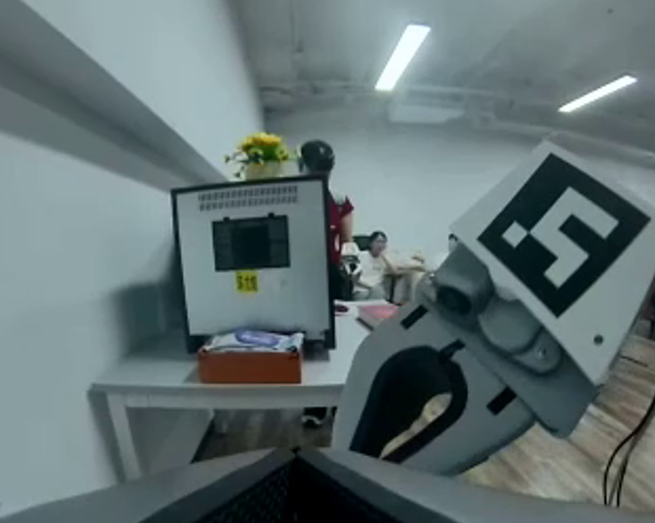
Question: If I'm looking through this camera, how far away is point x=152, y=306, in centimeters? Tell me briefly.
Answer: The camera is separated from point x=152, y=306 by 104.9 cm.

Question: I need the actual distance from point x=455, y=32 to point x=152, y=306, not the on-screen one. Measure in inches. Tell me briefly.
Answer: The straight-line distance between point x=455, y=32 and point x=152, y=306 is 131.2 in.

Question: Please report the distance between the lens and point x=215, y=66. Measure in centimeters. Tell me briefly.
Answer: The distance from the camera to point x=215, y=66 is 150.2 cm.

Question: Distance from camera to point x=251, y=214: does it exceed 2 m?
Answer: no

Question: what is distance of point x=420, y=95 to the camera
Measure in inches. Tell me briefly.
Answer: The depth of point x=420, y=95 is 144.2 in.

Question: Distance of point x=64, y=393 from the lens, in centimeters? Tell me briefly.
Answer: From the viewpoint of this photo, point x=64, y=393 is 54.9 cm away.

